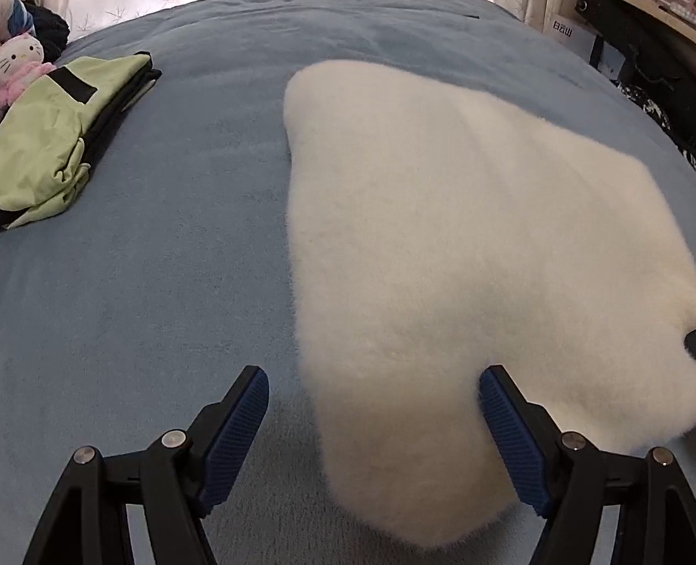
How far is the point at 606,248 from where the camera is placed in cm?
16.8

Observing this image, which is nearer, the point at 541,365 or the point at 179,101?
the point at 541,365

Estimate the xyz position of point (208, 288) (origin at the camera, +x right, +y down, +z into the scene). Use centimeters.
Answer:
(-7.9, 0.3, 18.3)

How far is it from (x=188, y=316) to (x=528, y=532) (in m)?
0.208

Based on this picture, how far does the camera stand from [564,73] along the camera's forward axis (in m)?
0.429

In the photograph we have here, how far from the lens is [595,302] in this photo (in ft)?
0.489

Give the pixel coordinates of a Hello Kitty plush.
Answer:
[16,64]

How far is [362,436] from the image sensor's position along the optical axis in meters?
0.119

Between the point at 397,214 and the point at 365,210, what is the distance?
0.015 m

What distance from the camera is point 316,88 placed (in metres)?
0.206

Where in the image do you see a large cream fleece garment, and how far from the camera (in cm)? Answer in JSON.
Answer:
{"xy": [469, 263], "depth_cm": 14.4}

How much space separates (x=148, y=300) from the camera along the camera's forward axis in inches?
6.99

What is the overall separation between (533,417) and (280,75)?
40.4 centimetres

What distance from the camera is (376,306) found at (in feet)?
0.436

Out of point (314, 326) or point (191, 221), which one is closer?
point (314, 326)

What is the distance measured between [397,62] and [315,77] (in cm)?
22.6

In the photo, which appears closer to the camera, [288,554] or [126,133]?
[288,554]

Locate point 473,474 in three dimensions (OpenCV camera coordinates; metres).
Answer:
(0.047, 0.074, 0.110)

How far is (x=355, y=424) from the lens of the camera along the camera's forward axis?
0.395ft

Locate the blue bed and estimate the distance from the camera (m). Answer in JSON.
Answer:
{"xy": [149, 295], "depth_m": 0.179}
